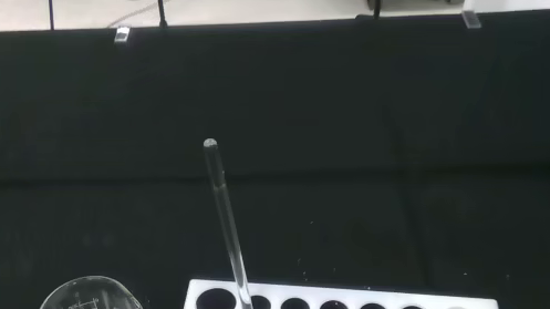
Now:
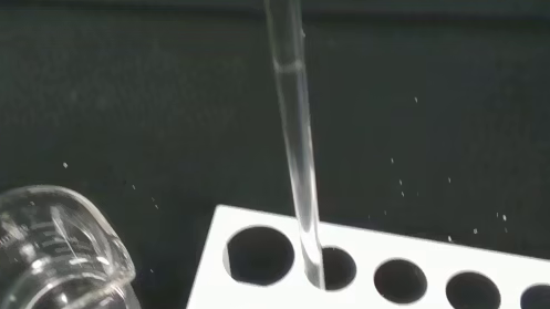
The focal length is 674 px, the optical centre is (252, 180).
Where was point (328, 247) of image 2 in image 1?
[254, 295]
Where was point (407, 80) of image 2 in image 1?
[305, 211]
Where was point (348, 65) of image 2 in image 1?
[267, 205]
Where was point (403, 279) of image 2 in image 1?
[296, 308]
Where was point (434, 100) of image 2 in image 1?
[323, 222]
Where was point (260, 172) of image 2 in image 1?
[215, 274]
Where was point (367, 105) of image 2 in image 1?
[281, 228]
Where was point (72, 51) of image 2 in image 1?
[83, 210]
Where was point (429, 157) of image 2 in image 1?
[322, 256]
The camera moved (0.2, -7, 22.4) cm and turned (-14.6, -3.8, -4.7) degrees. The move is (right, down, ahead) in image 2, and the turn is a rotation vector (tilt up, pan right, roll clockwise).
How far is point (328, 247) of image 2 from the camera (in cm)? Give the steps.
Same point in image 1: (254, 295)
Lens distortion: small
Corrected for the turn = (254, 295) rotated by (14.6, 3.8, 4.7) degrees = (296, 124)
Shift in y = 124 - 247 = -123 px
Pixels from centre = 124 - 180 = -56 px
Depth = (focal length × move down - pixels from centre × move ahead) / shift = (674 × (-7) - (-56) × 22.4) / (-123) = (-4718 - (-1254.4)) / (-123) = -3463.6 / (-123) = 28.2 cm
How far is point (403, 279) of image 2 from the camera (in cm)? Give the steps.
Same point in image 1: (296, 308)
Lens distortion: small
Corrected for the turn = (296, 308) rotated by (14.6, 3.8, 4.7) degrees = (337, 140)
Shift in y = 140 - 279 = -139 px
Pixels from centre = 140 - 180 = -40 px
Depth = (focal length × move down - pixels from centre × move ahead) / shift = (674 × (-7) - (-40) × 22.4) / (-139) = (-4718 - (-896)) / (-139) = -3822 / (-139) = 27.5 cm
